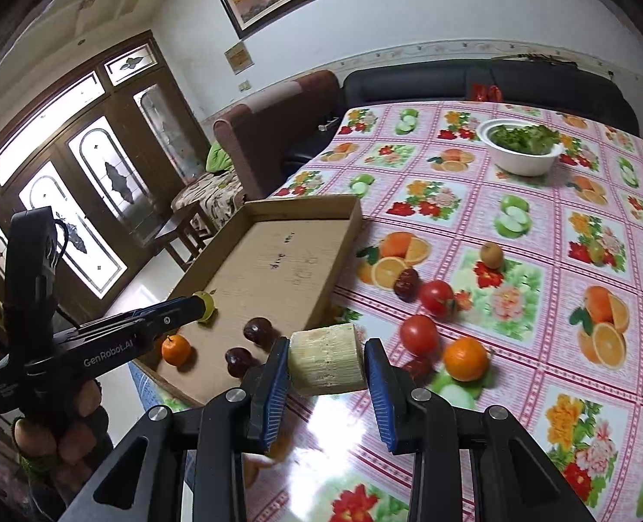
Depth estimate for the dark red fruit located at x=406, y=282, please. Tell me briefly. About 0.238 m.
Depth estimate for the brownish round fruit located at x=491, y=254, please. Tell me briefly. About 0.219 m.
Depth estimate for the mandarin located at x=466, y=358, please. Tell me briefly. About 0.155 m.
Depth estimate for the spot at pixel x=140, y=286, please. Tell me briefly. About 2.334 m.
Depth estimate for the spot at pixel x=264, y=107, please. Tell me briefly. About 1.277 m.
